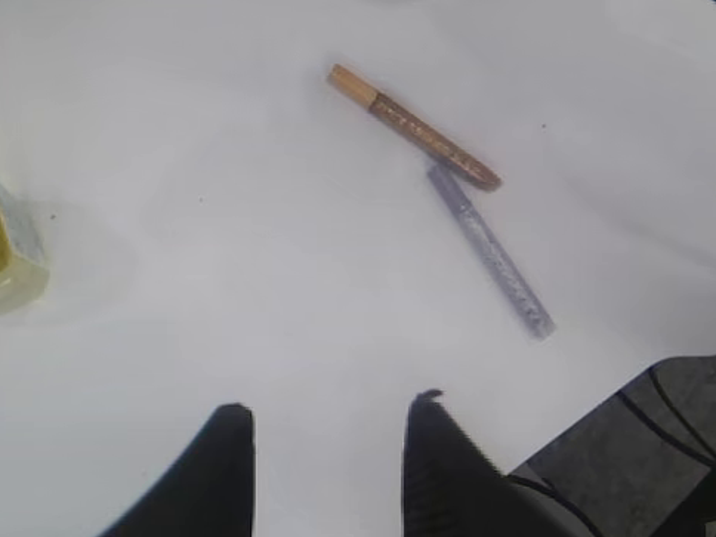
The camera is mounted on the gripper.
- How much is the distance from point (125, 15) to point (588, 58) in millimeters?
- About 305 mm.
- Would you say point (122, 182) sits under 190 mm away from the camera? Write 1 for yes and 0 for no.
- 0
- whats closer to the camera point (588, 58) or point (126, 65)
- Point (126, 65), it seems.
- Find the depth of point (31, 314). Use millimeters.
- 397 mm.
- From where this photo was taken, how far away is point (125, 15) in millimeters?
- Close to 426 mm.
